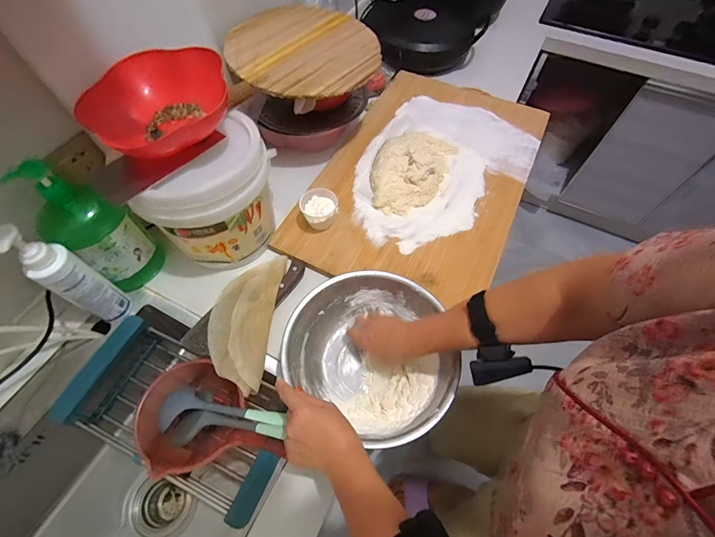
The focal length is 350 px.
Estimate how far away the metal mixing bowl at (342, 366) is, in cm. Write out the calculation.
Edge pixels: (305, 296), (446, 411)
Physical size ≈ 29.6 cm
Apparent size = √((446 − 305)² + (411 − 296)²) = 182 px
Distance from the camera = focal length × physical size ÷ apparent size = 350 × 29.6 ÷ 182 = 56.9 cm
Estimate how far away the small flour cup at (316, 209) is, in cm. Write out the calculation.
Edge pixels: (318, 187), (318, 230)
Physical size ≈ 8.7 cm
Apparent size = 230 − 187 = 43 px
Distance from the camera = focal length × physical size ÷ apparent size = 350 × 8.7 ÷ 43 = 70.8 cm
